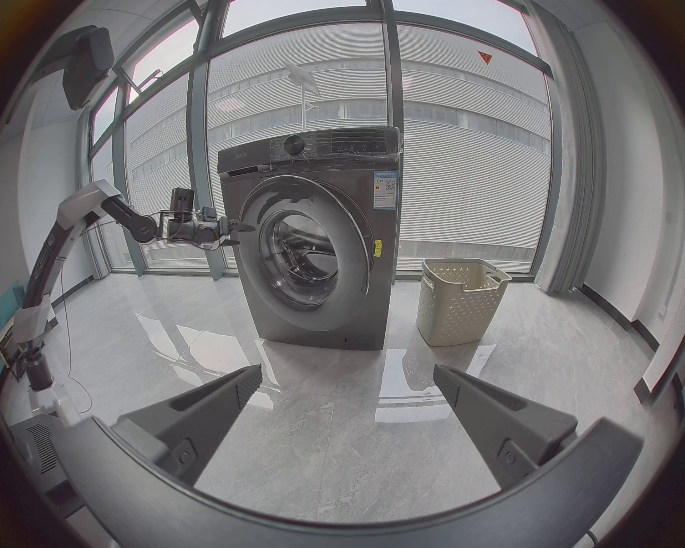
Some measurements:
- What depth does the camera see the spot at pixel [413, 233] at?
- 1.27 m
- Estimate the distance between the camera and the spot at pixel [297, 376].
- 0.67 m
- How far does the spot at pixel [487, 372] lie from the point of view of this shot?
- 0.60 m
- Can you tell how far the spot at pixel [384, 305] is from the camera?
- 0.66 m
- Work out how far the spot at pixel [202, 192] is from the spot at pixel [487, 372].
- 2.12 m
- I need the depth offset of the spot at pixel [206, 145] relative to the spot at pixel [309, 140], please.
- 0.65 m
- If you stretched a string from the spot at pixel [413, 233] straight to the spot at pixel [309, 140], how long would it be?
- 1.02 m
